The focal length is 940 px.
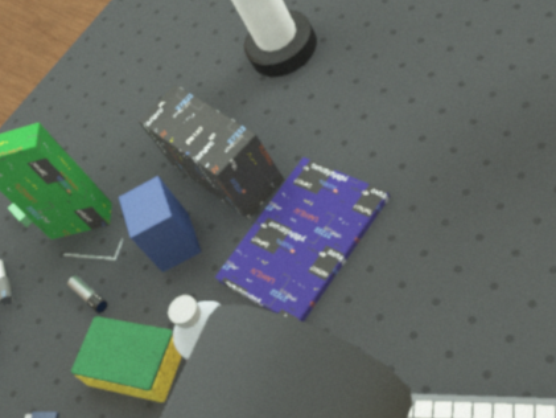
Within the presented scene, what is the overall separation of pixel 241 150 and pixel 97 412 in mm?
348

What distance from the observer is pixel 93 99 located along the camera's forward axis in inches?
54.87

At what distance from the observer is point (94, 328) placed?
3.639 feet

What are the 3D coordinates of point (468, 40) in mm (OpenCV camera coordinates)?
(239, -212, 1192)

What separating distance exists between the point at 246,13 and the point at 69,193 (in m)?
0.324

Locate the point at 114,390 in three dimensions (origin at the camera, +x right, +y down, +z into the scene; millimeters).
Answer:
(-191, 212, 1095)

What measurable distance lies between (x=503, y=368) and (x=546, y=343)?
4.8 centimetres

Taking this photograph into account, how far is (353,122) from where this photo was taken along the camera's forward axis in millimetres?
1188

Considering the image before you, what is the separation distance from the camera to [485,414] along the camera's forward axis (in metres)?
0.915

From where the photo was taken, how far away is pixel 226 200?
117.1 centimetres

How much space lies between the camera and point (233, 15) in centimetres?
138.1

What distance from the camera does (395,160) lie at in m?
1.133

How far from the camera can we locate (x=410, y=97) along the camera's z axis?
1177 millimetres

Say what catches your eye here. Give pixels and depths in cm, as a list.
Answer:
- book [303, 240]: 110.6 cm
- block [159, 224]: 110.0 cm
- sponge [128, 359]: 106.8 cm
- battery [87, 294]: 117.0 cm

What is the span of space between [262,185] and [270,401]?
0.799 metres
